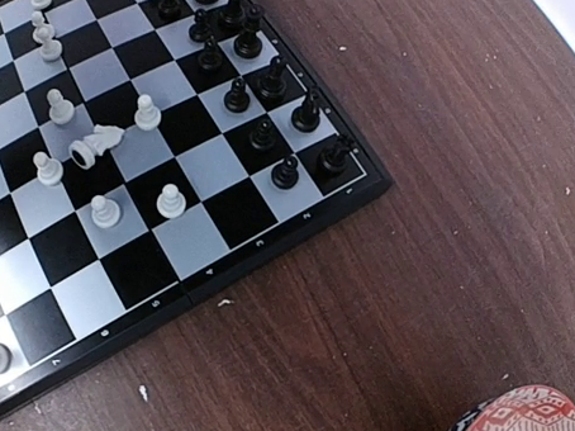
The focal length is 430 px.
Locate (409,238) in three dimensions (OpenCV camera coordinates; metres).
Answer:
(0.079, 0.015, 0.272)

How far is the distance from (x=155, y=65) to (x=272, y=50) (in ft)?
0.258

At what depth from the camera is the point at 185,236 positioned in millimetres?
228

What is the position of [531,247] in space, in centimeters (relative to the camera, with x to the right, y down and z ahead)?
(18.6, 2.2, 29.2)

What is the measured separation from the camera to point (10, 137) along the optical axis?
22.4 cm

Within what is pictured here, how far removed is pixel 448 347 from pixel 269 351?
11.7cm

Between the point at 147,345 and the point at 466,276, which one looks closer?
the point at 147,345

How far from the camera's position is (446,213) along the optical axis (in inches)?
11.19

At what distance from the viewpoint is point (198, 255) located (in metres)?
0.226

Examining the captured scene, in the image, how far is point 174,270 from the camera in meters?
0.221

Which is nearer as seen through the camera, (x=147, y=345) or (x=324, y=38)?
(x=147, y=345)

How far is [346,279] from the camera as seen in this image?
255mm

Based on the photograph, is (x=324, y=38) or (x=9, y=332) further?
(x=324, y=38)

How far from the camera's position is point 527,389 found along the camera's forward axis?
7.78 inches

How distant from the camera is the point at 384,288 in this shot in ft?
0.847

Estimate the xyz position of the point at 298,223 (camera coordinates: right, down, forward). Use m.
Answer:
(0.006, 0.005, 0.243)

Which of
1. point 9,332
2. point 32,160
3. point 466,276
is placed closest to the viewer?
point 9,332

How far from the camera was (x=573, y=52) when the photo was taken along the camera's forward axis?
39.0 cm

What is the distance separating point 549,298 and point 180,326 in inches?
10.41

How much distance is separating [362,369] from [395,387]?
0.025 meters

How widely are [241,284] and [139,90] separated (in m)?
0.134

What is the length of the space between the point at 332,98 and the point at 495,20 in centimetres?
23.7

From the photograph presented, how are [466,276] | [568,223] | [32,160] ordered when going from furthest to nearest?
[568,223], [466,276], [32,160]
